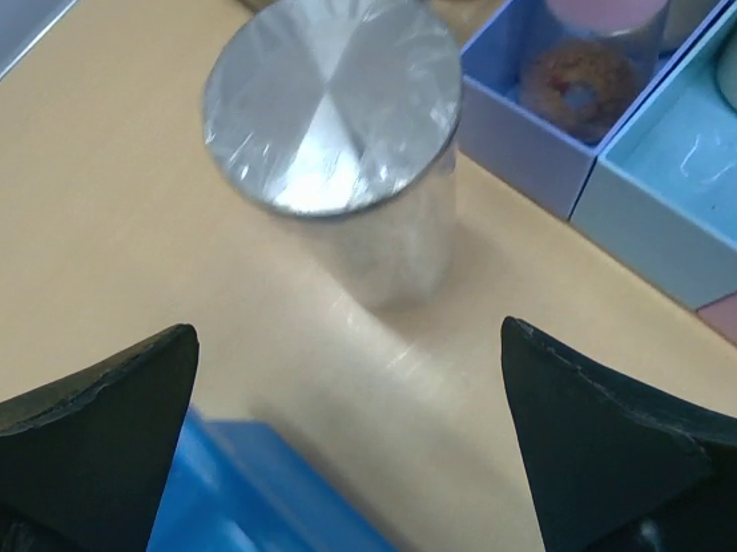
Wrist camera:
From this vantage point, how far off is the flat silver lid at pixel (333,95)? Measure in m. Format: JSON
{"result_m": 0.130}

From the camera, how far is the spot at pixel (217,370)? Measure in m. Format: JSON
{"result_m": 0.278}

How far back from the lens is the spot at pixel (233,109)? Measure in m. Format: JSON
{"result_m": 0.134}

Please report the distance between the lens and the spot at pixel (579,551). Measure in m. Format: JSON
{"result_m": 0.093}

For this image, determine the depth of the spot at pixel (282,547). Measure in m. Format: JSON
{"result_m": 0.147}

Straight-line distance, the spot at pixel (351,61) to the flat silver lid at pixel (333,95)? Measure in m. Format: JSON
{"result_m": 0.010}

